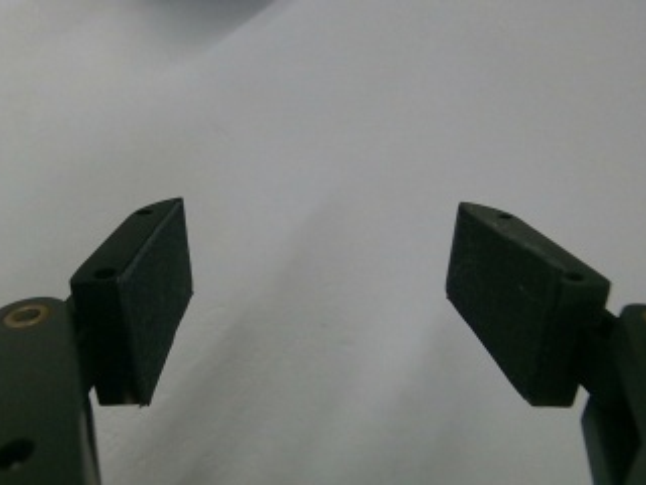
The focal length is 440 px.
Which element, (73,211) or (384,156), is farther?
(384,156)

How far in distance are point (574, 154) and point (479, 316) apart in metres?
0.14

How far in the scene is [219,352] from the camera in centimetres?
14.3

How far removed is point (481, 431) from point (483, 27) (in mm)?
191

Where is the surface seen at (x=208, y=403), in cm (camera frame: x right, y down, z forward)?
(-3.6, 5.1, 13.6)

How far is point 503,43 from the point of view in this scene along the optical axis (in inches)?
8.79

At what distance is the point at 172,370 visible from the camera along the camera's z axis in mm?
139

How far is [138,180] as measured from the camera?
0.17 metres

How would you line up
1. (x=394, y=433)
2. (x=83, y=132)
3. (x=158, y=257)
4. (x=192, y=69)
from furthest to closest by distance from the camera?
(x=192, y=69) → (x=83, y=132) → (x=394, y=433) → (x=158, y=257)

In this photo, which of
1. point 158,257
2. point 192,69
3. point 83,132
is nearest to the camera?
point 158,257

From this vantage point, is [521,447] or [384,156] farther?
[384,156]

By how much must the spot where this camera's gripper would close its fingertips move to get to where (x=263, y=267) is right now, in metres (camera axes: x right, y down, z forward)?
(-0.019, 0.014, 0.050)

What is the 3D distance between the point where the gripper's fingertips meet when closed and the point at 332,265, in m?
0.06

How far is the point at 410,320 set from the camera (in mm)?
157

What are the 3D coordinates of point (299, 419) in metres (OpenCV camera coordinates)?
(-0.008, 0.056, 0.138)

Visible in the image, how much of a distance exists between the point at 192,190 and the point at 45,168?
59mm

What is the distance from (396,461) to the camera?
0.14 metres

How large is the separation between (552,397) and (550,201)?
0.408 ft

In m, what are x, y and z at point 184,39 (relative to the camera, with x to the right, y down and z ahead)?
(-0.065, -0.095, 0.200)

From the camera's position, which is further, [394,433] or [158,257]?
[394,433]

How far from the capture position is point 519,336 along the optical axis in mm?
87

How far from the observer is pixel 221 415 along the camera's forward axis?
0.14 metres

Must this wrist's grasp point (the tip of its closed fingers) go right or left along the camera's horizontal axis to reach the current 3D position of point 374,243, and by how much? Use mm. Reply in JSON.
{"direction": "right", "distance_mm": 22}

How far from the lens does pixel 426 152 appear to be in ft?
0.62

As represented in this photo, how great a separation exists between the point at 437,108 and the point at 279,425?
0.486 feet

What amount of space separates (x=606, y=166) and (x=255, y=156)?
0.502 ft

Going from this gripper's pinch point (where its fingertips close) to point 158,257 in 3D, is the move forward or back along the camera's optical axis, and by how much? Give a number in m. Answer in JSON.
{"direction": "back", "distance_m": 0.021}
